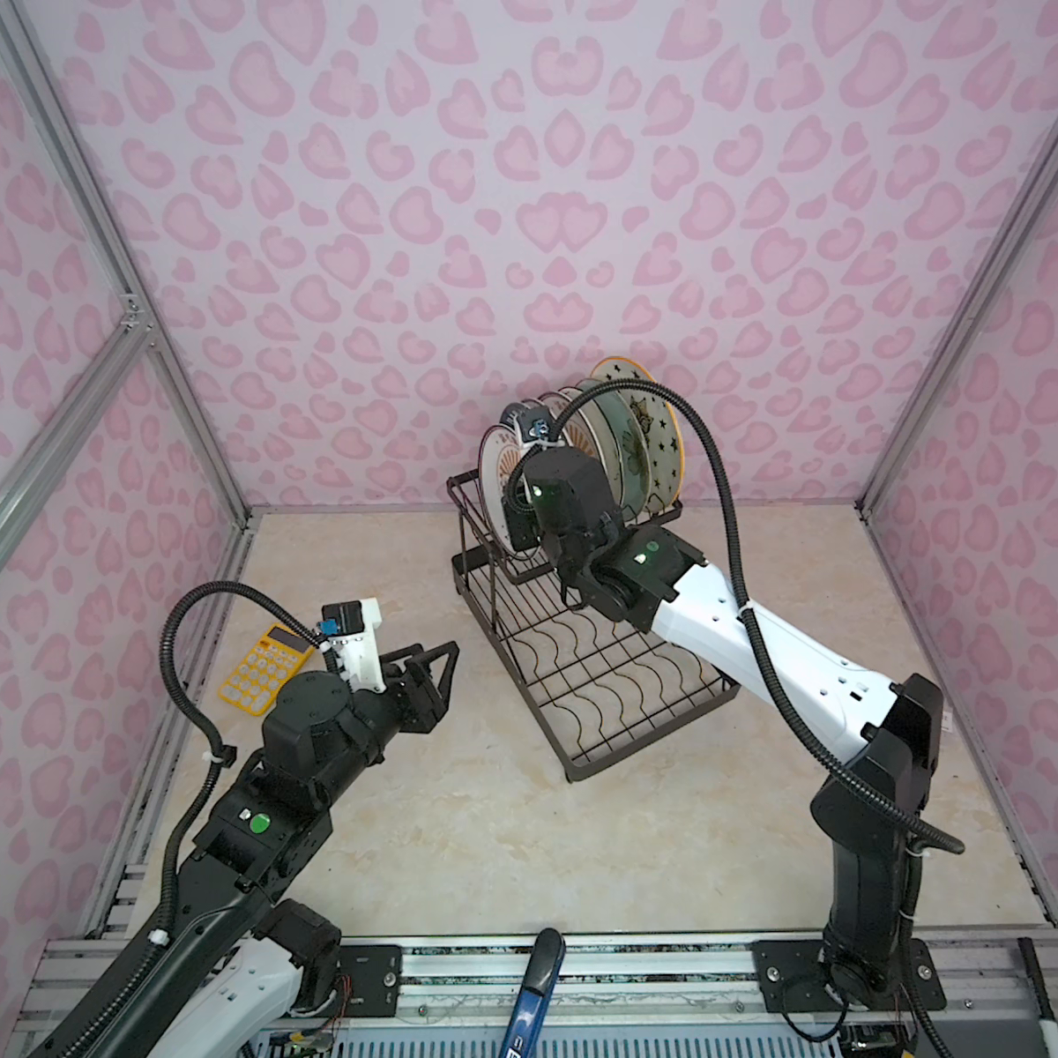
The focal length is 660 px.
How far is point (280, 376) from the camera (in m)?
1.052
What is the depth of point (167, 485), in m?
1.054
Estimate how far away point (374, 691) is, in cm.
63.4
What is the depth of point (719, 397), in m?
1.092
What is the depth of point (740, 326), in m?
0.999
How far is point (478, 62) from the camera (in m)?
0.760
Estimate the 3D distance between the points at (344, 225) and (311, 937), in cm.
85.9
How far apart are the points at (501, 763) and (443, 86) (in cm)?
85.3
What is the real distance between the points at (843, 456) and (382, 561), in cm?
85.1
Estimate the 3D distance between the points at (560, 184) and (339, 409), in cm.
49.0
